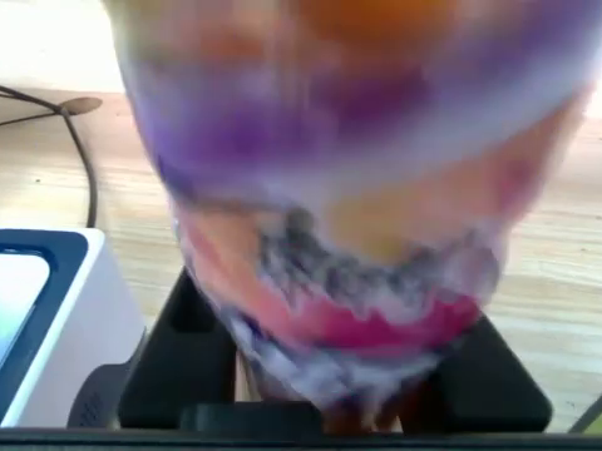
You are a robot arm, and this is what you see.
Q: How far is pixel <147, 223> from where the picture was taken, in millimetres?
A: roughly 264 millimeters
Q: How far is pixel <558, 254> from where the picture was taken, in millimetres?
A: roughly 241 millimeters
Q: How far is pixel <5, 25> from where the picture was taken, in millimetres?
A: roughly 405 millimeters
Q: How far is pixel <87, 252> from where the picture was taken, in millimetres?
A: roughly 150 millimeters
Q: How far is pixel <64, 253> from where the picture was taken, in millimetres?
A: roughly 149 millimeters
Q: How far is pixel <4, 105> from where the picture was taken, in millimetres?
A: roughly 407 millimeters
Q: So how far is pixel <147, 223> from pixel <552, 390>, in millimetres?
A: roughly 236 millimeters
